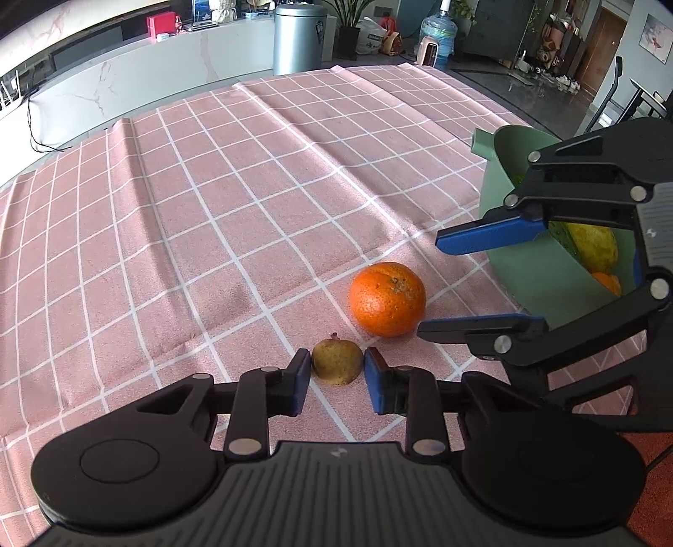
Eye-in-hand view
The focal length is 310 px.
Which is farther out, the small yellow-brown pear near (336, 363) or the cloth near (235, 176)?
cloth
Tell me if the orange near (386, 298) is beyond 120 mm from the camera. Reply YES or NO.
YES
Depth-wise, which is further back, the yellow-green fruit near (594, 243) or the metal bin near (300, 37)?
metal bin
